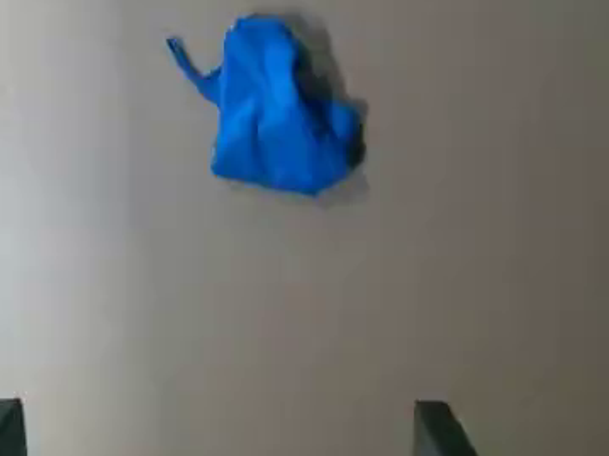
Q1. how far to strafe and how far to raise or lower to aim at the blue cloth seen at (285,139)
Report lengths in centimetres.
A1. 2.8 cm right, 4.0 cm up.

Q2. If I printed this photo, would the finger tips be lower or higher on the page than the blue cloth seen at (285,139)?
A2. Lower.

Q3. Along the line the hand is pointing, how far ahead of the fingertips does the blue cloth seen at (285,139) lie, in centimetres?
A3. Around 40.2 cm.

